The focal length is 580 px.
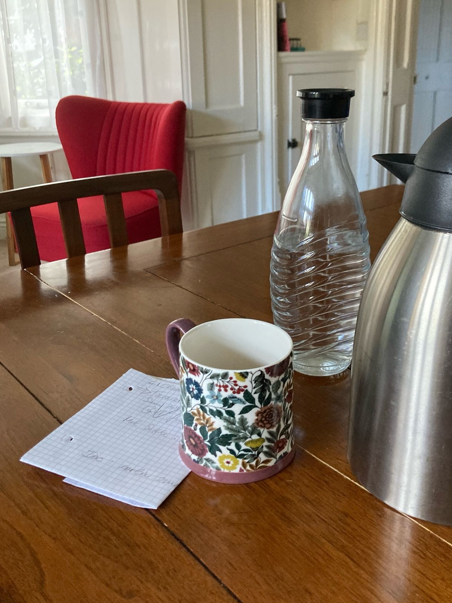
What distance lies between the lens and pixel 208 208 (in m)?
2.88

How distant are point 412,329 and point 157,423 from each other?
10.5 inches

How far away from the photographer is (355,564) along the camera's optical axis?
1.28ft

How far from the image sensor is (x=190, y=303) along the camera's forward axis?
0.81m

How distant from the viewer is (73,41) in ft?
9.91

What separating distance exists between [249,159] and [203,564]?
2.69 metres

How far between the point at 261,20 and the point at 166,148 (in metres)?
0.91

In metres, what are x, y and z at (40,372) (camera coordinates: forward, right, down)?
(0.64, -0.20, 0.08)

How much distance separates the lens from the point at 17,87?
10.3ft

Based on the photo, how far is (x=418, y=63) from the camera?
4005mm

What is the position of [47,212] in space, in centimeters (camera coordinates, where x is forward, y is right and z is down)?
(227, -69, -35)

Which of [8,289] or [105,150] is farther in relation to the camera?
[105,150]

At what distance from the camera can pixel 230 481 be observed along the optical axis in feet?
1.52

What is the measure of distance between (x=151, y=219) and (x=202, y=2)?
1036 millimetres

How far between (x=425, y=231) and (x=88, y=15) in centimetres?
301

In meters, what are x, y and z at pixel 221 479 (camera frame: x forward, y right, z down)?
(0.46, 0.00, 0.14)

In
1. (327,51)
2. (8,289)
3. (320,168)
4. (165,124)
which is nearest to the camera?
(320,168)

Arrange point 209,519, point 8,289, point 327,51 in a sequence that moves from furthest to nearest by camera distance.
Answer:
point 327,51 → point 8,289 → point 209,519

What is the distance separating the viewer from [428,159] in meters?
0.37

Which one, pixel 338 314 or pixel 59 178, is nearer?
pixel 338 314

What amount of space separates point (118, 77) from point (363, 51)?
137 cm

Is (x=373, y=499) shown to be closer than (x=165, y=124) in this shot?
Yes

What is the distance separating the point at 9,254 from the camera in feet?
10.0
